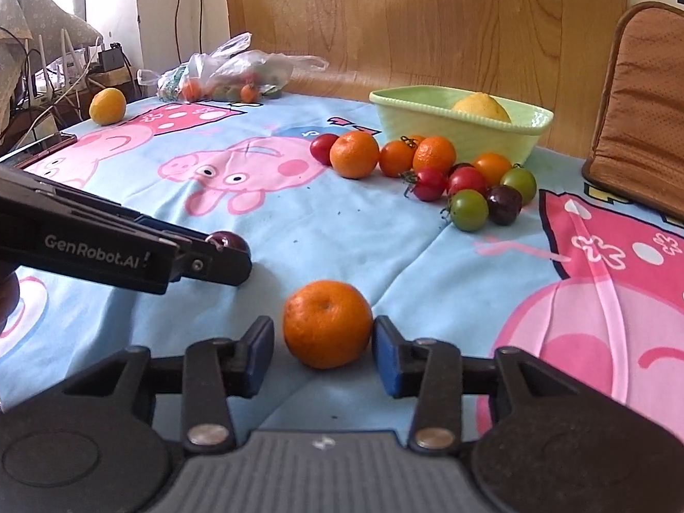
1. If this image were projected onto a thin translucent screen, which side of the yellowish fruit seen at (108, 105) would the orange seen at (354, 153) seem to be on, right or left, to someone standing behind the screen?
left
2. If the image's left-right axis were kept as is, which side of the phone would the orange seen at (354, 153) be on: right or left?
right
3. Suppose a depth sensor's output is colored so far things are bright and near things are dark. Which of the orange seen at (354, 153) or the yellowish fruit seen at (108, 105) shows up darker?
the orange
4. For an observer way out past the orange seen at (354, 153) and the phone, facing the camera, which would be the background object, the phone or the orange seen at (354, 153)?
the orange
